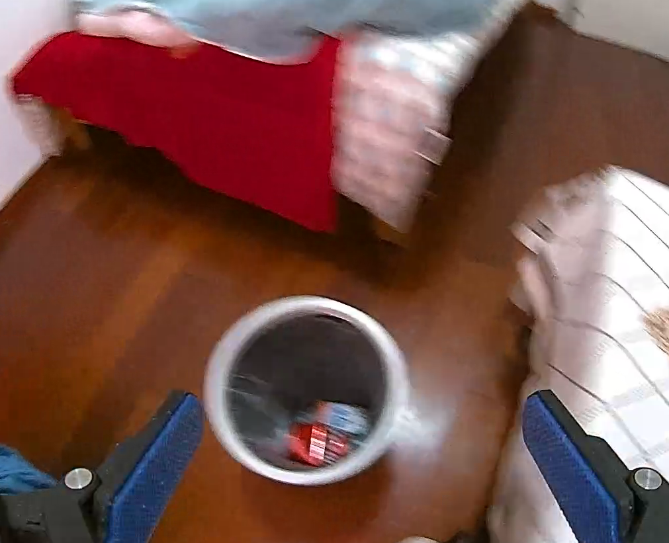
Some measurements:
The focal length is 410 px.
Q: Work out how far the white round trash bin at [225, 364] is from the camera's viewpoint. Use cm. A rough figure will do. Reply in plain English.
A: The estimated depth of the white round trash bin at [225, 364] from the camera is 52 cm.
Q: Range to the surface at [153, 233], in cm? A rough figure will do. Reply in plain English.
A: Looking through the camera, the surface at [153, 233] is about 107 cm away.
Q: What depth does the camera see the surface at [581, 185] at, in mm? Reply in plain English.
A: The surface at [581, 185] appears at a camera distance of 540 mm.
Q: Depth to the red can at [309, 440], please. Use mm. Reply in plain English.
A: The distance from the camera to the red can at [309, 440] is 650 mm.
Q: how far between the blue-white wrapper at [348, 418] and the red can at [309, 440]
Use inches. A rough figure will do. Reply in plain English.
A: The blue-white wrapper at [348, 418] and the red can at [309, 440] are 3 in apart.
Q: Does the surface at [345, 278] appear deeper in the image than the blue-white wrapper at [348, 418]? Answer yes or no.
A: yes
